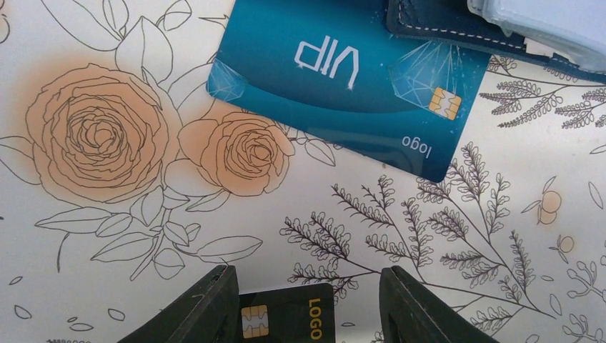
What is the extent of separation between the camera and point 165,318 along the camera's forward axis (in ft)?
0.204

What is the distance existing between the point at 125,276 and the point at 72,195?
0.028 meters

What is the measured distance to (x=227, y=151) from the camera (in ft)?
0.311

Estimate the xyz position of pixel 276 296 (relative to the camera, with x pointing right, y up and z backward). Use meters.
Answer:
(-0.009, -0.042, -0.103)

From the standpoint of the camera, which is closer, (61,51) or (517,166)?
(61,51)

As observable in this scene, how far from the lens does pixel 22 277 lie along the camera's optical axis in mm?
88

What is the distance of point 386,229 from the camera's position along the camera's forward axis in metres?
0.108

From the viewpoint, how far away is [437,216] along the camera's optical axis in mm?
111

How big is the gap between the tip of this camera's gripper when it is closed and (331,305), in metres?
0.019

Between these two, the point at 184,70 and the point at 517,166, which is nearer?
the point at 184,70

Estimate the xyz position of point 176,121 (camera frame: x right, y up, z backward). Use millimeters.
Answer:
(-38, 14, -91)

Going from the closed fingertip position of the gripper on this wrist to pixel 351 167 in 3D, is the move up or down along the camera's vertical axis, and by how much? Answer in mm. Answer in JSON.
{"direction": "up", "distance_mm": 35}

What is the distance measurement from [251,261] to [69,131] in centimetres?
6.5

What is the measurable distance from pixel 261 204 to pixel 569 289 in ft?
0.438

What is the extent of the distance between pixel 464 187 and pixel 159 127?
105mm

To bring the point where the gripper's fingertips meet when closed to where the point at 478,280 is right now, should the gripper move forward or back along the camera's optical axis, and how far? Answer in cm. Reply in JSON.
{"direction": "forward", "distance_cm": 2.3}

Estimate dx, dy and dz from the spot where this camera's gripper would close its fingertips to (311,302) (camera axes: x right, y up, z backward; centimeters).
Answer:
(0.1, -1.1, -1.0)

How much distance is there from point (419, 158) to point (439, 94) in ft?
0.075

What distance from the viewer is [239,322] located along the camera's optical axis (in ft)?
0.334

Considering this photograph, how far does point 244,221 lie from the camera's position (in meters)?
0.098

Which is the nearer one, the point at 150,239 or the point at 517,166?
the point at 150,239

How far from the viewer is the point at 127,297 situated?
0.094 meters

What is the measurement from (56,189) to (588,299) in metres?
0.202

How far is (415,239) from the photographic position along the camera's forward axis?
0.363 feet

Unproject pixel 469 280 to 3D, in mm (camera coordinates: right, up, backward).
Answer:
(63, -42, -117)
